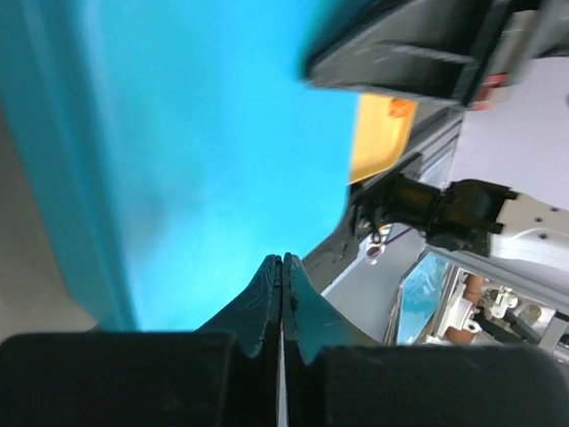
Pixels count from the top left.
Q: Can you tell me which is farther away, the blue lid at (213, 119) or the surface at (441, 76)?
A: The surface at (441, 76) is deeper.
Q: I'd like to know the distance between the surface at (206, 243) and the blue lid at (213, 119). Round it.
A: Approximately 6 cm.
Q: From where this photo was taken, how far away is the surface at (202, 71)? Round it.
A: That's 15 cm.
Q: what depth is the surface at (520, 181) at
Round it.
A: Around 74 cm.
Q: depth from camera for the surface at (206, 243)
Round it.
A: Somewhere near 18 cm.
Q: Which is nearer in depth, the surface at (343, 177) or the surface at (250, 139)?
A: The surface at (250, 139) is nearer.
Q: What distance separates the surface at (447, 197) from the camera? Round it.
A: Estimated at 49 cm.
